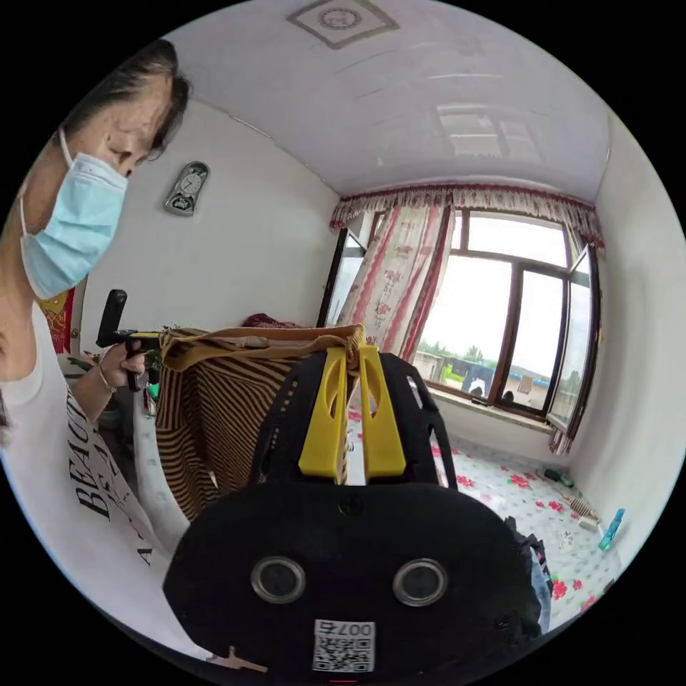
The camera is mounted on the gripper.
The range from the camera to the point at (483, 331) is 73.7 in.
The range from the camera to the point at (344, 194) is 95.1 in.
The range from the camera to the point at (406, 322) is 83.7 in.
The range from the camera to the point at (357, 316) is 93.9 in.
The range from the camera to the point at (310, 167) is 73.7 in.
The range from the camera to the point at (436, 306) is 84.2 in.
